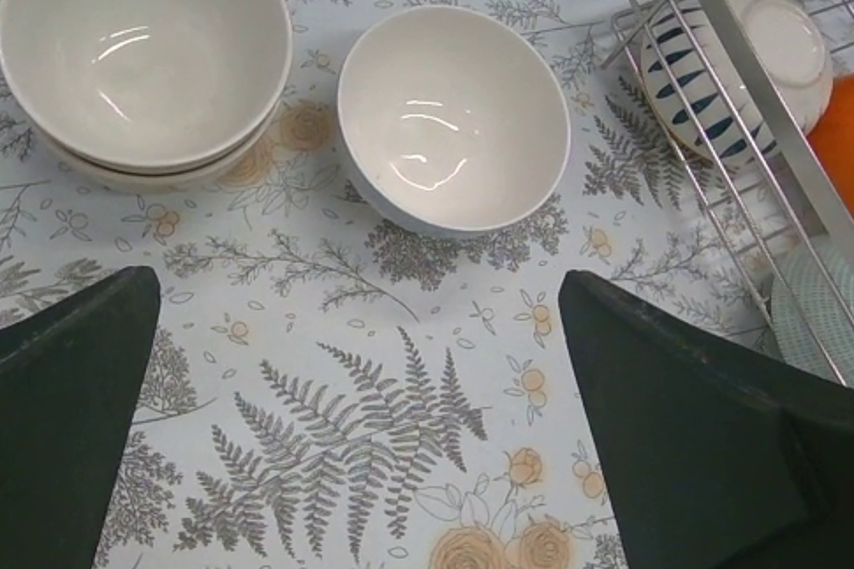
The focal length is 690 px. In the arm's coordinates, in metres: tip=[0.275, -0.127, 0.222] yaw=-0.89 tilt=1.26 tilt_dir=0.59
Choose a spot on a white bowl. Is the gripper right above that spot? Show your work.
White bowl: at (145, 29)
Where the gripper would land: (251, 385)
Error right in the image ≈ -0.065 m
Error up in the image ≈ 0.152 m
Image right, in the arm's axes = (cos(yaw), sin(yaw)) = (cos(-0.89), sin(-0.89)) = (0.629, -0.777)
Image up, in the arm's axes = (-sin(yaw), cos(yaw)) = (0.777, 0.629)
Move = error right × image right + error up × image up = -0.065 × (0.629, -0.777) + 0.152 × (0.777, 0.629) = (0.077, 0.146) m
Target = tip + move = (0.275, -0.127) + (0.077, 0.146) = (0.352, 0.019) m
Length of the move = √(0.077² + 0.146²) = 0.165 m
Lined up (within 0.02 m)? 0.165 ≥ 0.02, so no
